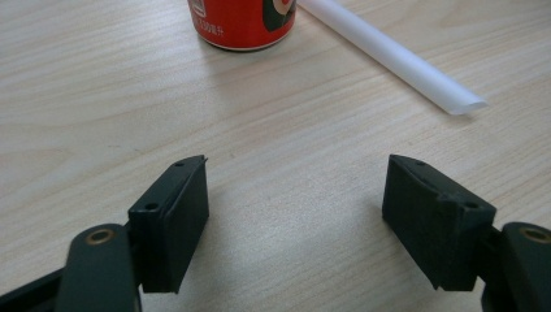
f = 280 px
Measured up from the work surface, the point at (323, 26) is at 0 mm.
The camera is 101 mm above the work surface.
